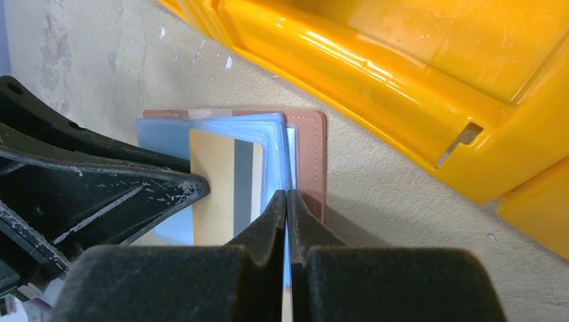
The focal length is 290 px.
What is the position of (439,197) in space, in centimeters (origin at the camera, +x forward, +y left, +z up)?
(11.4, -5.9, -1.2)

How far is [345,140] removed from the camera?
0.134 metres

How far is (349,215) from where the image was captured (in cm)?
14.0

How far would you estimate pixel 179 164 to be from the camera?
0.184 metres

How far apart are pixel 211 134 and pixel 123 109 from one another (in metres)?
0.137

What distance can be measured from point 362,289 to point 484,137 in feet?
0.164

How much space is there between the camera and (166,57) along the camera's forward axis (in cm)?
20.5

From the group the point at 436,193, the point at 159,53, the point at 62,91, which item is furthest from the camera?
the point at 62,91

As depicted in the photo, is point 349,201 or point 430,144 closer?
point 430,144

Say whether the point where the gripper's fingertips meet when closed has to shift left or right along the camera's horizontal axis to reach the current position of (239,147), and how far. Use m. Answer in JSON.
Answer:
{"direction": "left", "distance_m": 0.026}

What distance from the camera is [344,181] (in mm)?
138

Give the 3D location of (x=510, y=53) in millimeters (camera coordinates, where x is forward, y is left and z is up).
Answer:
(91, -70, 36)

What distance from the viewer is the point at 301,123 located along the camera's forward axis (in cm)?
14.4

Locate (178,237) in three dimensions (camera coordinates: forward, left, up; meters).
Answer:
(0.216, 0.083, -0.053)

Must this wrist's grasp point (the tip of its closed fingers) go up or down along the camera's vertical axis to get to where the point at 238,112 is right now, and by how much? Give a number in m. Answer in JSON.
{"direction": "up", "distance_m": 0.047}

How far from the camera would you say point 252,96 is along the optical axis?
0.163 m

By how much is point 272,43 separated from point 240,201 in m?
0.098

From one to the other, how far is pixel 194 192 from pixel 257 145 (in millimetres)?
51

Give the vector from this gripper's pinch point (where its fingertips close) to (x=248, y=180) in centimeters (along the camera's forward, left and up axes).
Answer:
(1.5, 2.2, 0.7)

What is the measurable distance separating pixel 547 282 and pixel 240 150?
0.461 ft

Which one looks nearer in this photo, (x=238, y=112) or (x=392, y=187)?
(x=392, y=187)

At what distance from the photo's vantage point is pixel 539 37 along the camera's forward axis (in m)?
0.087

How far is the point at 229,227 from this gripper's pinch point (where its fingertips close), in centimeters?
5.3

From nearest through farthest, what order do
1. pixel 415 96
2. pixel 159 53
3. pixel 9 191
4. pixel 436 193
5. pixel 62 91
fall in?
pixel 415 96
pixel 436 193
pixel 9 191
pixel 159 53
pixel 62 91

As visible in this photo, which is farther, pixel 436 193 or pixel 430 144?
pixel 436 193

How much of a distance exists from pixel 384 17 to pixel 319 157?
66mm

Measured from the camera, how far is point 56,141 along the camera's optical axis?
0.159 m
